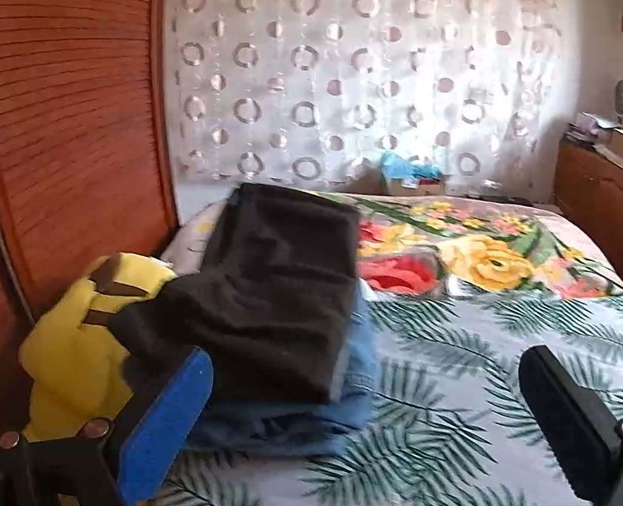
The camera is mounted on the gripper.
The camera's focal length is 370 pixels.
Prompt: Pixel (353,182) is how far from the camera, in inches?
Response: 81.7

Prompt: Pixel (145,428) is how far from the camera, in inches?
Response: 2.9

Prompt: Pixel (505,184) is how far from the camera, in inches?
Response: 77.1

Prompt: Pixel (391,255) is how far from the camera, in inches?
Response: 41.3

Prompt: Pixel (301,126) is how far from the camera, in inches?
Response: 76.7

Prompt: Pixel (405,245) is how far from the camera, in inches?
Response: 43.1

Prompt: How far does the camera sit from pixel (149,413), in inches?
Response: 3.0

